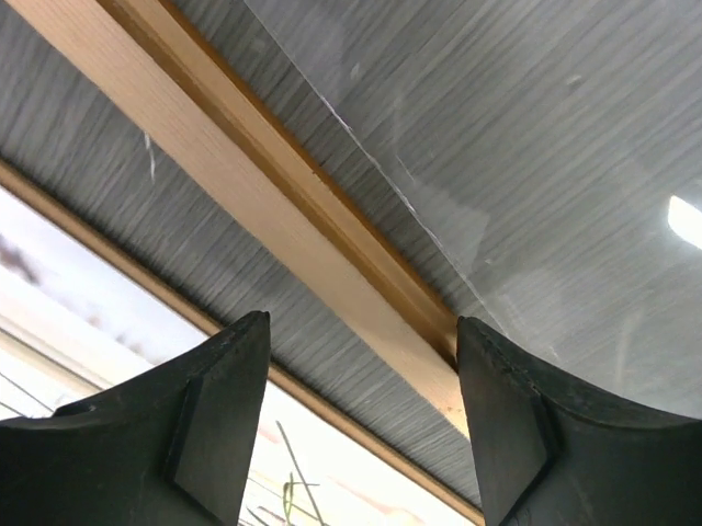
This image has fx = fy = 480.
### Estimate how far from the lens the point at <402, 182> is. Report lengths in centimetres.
13.3 cm.

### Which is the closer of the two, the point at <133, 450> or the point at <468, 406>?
The point at <133, 450>.

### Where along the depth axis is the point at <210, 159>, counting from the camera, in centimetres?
12.6 cm.

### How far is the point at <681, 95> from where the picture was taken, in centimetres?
11.4 cm.

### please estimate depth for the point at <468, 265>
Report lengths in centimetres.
14.5 cm.

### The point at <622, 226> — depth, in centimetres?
13.4 cm.

